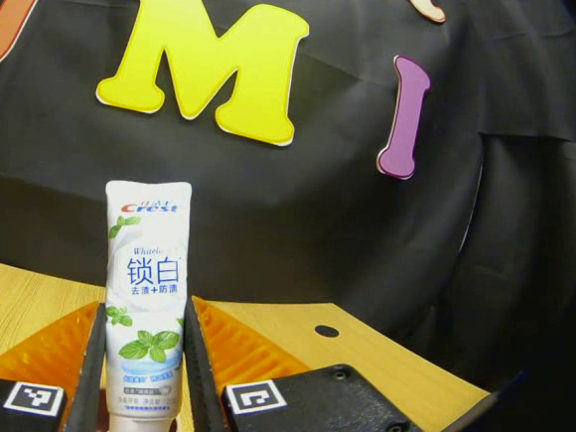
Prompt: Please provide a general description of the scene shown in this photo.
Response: A gripper with black and orange parts holds a mostly white tube upright near a light wooden surface. Behind it hangs a dark, creased covering decorated with colourful letter shapes. Square black-and-white markers are visible on the gripper at the bottom of the view.

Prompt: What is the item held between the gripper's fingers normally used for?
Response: It is normally used with a toothbrush to clean the teeth.

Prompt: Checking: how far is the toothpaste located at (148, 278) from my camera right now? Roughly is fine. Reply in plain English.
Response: I'd say 12 cm.

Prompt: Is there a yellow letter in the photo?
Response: Yes, there is.

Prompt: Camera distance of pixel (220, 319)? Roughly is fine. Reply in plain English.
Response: Roughly 13 cm from the viewpoint.

